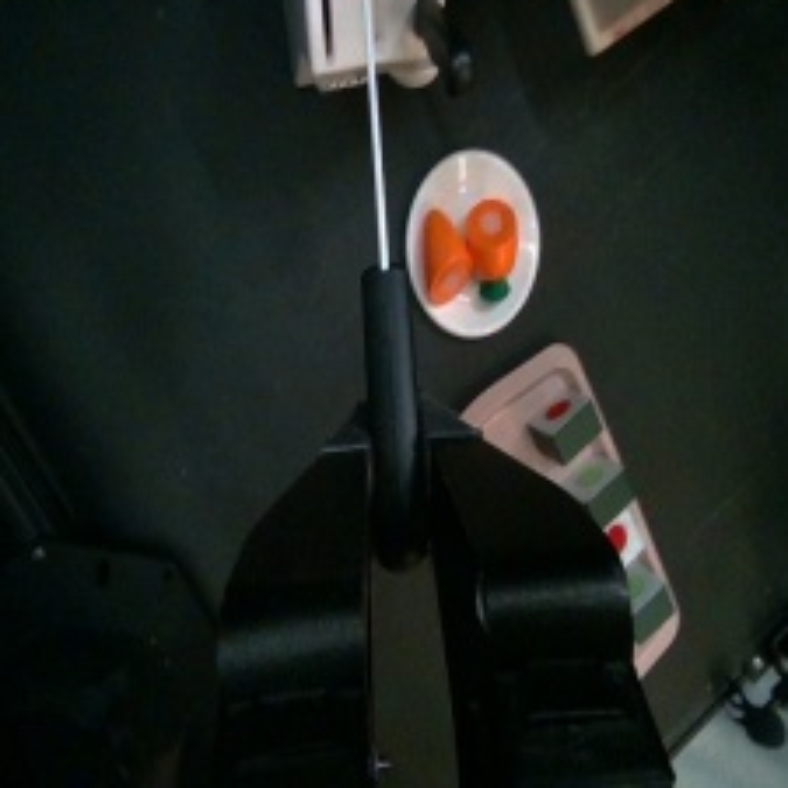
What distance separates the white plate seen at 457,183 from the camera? 37.9 cm
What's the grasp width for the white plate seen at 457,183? 9.4 cm
